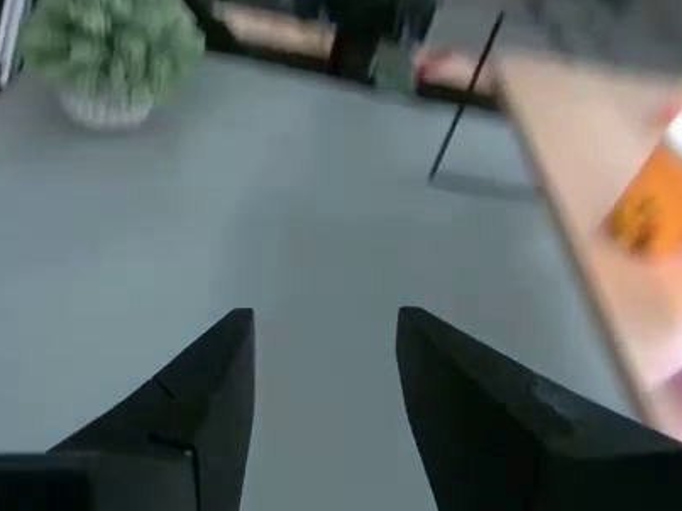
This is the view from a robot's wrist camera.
The depth of the spot at x=662, y=21 is 371.2 cm.
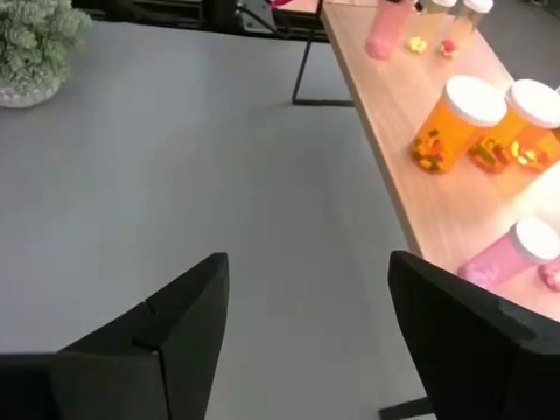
The depth of the spot at x=452, y=146 is 28.5 cm.
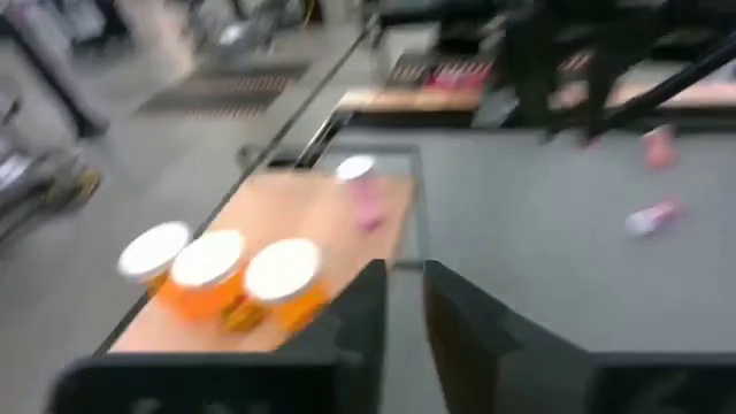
The depth of the spot at x=140, y=166 is 251.3 cm.
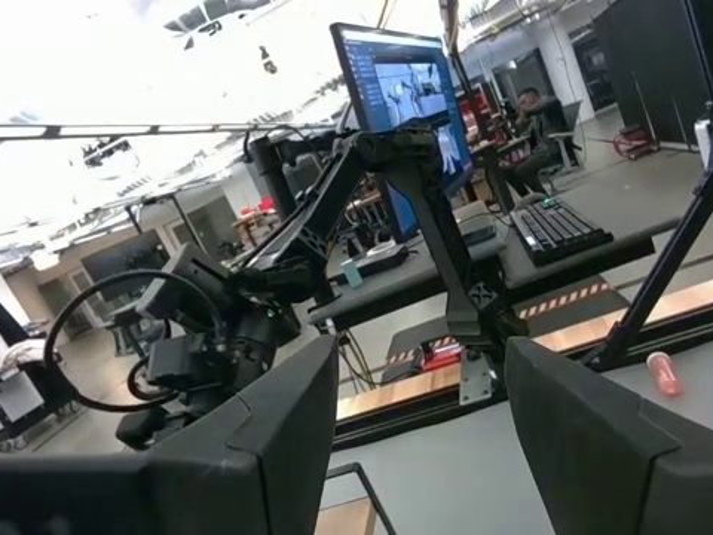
The depth of the spot at x=550, y=296 is 96.4 cm.
